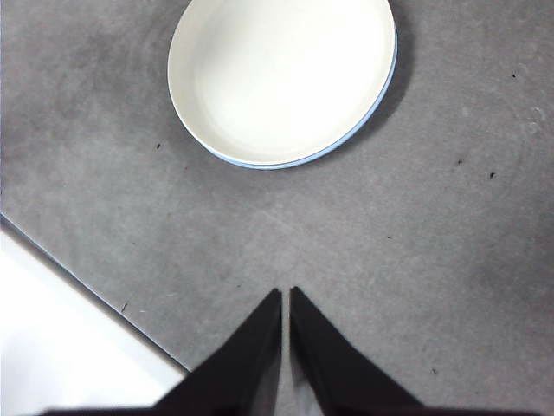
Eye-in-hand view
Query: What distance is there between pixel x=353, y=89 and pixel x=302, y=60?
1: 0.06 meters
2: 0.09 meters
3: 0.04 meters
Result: 1
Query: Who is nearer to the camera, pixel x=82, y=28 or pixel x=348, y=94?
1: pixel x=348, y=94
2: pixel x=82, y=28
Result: 1
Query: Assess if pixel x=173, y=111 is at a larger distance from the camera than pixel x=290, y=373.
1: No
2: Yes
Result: 2
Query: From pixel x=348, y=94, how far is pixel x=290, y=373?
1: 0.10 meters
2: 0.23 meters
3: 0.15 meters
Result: 2
